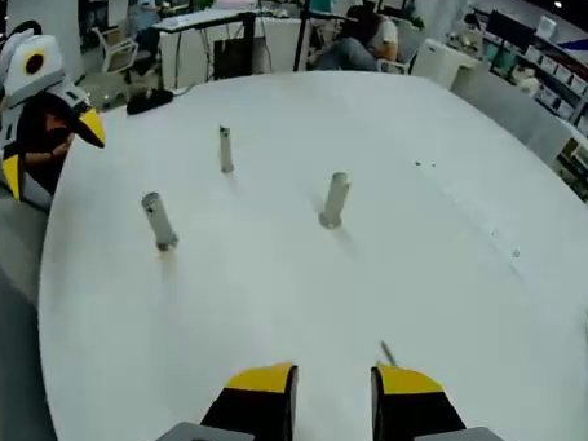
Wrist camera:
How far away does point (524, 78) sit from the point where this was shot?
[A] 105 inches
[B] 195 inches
A
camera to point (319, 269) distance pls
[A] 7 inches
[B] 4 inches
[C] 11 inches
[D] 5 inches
C
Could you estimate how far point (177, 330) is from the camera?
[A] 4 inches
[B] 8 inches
B
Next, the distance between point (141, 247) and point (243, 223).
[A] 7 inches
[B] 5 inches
B
